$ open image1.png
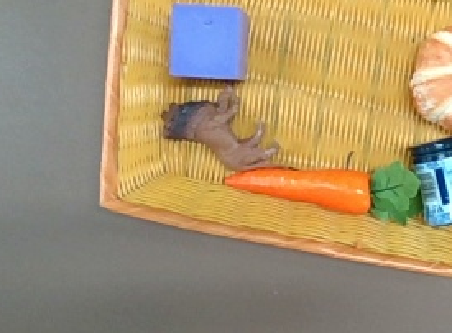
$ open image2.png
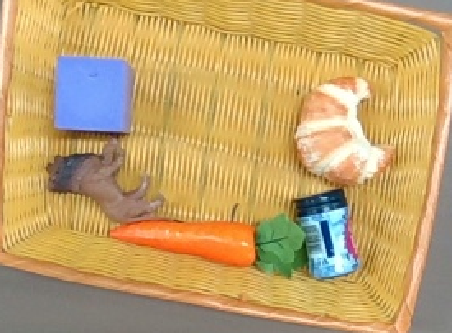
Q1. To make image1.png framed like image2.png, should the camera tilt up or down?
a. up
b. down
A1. a.

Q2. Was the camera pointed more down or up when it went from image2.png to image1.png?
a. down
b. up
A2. a.

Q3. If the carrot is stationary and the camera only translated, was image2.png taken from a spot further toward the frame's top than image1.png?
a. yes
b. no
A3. a.

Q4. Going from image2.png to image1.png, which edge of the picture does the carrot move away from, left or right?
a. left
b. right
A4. a.

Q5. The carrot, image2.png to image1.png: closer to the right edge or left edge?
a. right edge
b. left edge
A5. a.

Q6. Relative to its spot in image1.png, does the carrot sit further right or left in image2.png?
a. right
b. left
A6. b.

